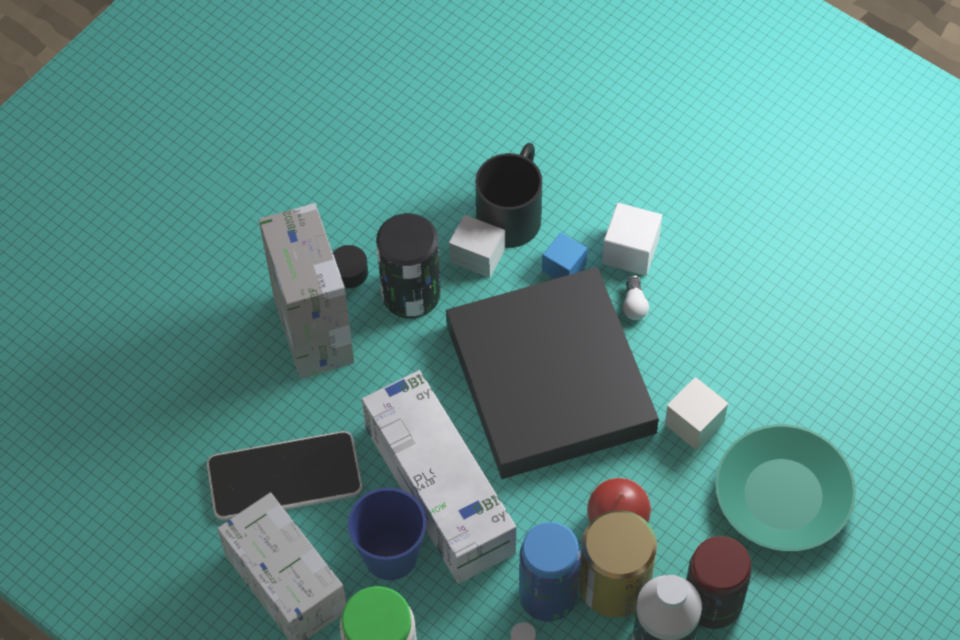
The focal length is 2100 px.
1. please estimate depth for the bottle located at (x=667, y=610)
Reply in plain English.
2.03 meters, roughly.
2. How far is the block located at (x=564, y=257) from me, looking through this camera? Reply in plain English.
Depth: 2.32 meters.
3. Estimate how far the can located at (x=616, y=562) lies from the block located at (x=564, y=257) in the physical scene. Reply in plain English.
About 0.40 meters apart.
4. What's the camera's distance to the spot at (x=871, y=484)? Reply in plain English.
Maybe 2.22 meters.
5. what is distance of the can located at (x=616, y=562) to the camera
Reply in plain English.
The camera is 2.06 meters from the can located at (x=616, y=562).
